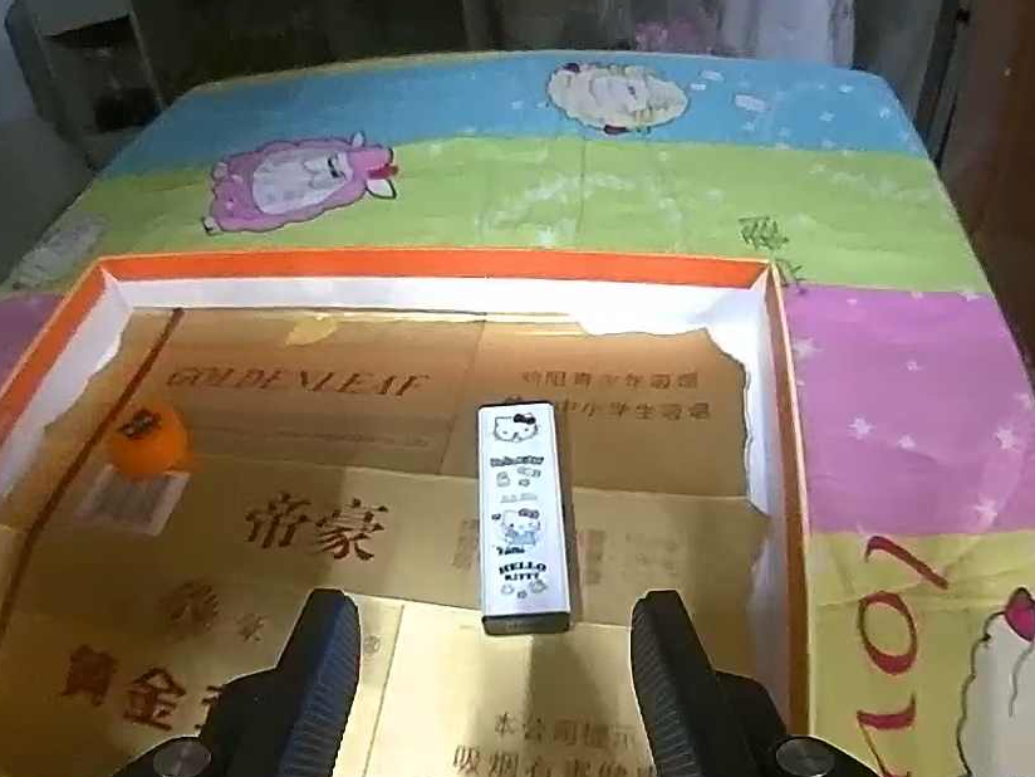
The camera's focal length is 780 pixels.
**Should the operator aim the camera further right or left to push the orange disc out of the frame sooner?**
Right.

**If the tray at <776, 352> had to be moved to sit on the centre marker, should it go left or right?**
Left.

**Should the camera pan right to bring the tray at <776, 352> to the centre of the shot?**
Yes.

